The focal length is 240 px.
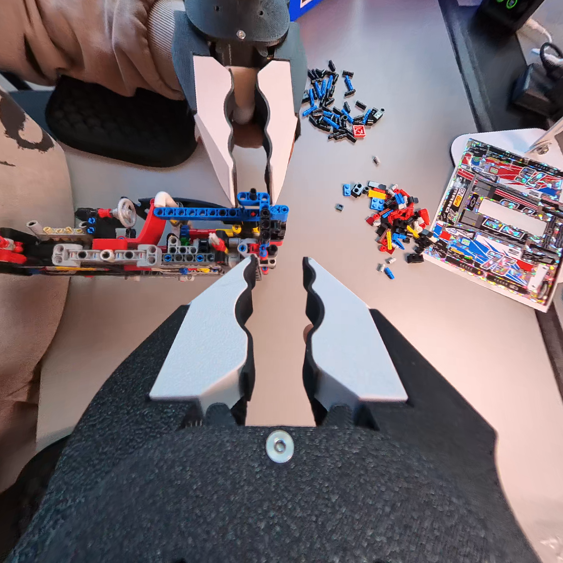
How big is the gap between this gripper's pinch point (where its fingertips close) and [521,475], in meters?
0.366

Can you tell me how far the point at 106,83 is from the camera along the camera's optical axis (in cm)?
29.0

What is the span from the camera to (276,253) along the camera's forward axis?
185 mm

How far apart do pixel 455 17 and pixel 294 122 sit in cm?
46.9

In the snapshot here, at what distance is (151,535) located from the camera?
39 mm

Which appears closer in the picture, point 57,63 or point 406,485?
point 406,485

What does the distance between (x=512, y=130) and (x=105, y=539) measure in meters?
0.543

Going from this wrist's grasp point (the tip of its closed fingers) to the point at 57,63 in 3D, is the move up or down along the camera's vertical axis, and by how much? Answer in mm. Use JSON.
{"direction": "up", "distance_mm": 242}

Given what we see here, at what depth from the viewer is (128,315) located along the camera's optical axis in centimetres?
26.8

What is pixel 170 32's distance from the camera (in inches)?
8.76

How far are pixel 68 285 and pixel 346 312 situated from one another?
1.054ft

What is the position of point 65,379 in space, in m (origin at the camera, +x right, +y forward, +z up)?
(-0.229, 0.251, -0.104)

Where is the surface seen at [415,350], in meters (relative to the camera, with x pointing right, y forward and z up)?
(0.043, 0.076, -0.022)

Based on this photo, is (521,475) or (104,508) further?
(521,475)

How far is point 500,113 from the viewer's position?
0.355m

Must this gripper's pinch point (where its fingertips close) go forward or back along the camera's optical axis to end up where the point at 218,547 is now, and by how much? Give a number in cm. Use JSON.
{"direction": "back", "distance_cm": 11.5}

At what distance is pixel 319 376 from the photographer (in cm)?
7.1

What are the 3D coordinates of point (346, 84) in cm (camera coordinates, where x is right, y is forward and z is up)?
(9.5, 34.7, 28.9)

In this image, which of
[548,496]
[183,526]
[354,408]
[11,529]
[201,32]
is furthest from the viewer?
[548,496]

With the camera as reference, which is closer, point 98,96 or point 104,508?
point 104,508

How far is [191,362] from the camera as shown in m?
0.072

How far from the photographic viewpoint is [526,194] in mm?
315

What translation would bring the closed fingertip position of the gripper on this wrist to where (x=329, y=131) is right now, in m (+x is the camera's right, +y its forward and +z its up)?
(0.066, 0.176, 0.194)

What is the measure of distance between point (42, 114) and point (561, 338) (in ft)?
2.385

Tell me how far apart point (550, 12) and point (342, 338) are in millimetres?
722

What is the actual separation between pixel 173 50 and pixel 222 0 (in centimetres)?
4.9

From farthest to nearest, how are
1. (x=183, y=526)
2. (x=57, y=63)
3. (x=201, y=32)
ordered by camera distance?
(x=57, y=63)
(x=201, y=32)
(x=183, y=526)
